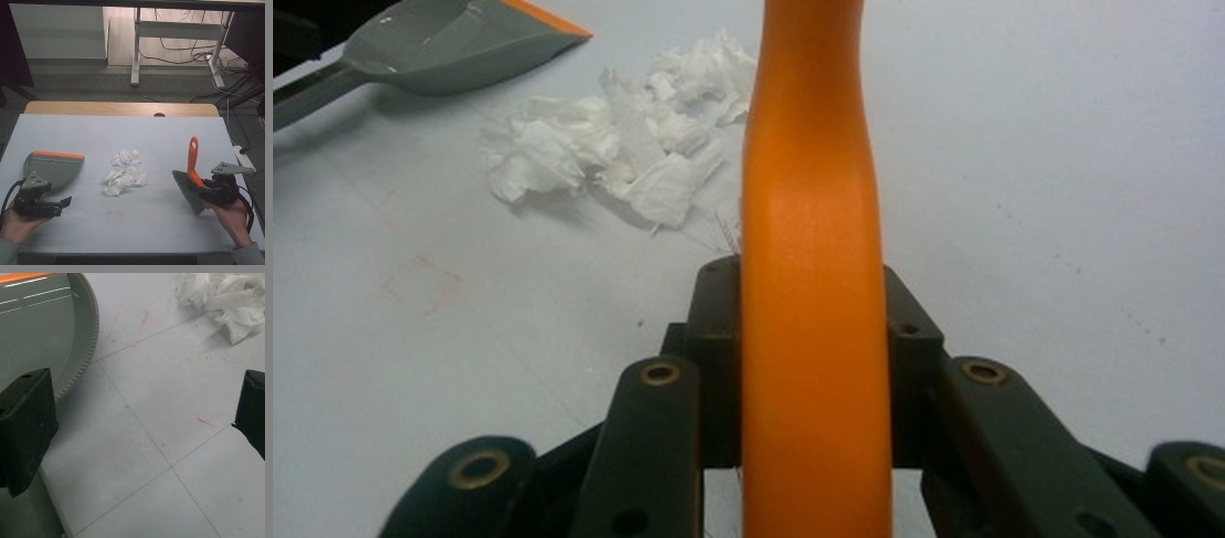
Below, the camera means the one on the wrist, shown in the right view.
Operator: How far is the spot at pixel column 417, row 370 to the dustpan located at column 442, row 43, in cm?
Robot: 34.4 cm
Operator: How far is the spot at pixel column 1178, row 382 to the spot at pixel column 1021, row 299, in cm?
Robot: 5.3 cm
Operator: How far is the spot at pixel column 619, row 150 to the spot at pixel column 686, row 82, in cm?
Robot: 7.4 cm
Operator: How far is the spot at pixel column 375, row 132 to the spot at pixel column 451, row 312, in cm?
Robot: 21.5 cm
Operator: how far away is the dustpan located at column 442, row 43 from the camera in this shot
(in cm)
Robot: 42.8 cm
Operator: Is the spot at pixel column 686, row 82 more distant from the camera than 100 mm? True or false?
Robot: true
